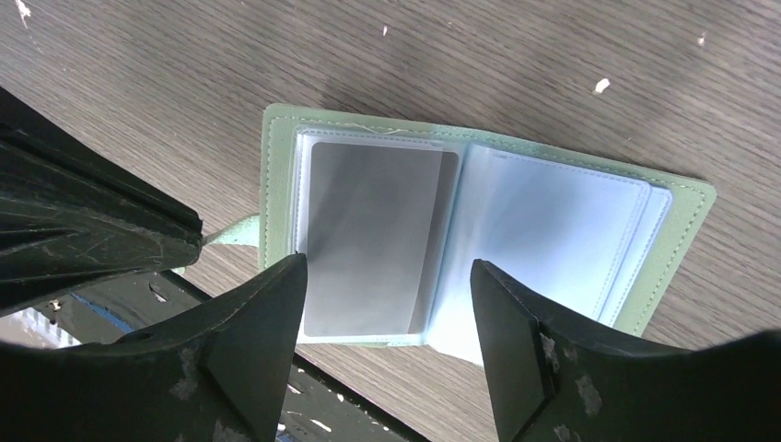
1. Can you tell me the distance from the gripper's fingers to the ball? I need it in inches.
Not in this picture
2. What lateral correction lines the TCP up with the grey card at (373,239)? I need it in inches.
Left by 0.2 inches
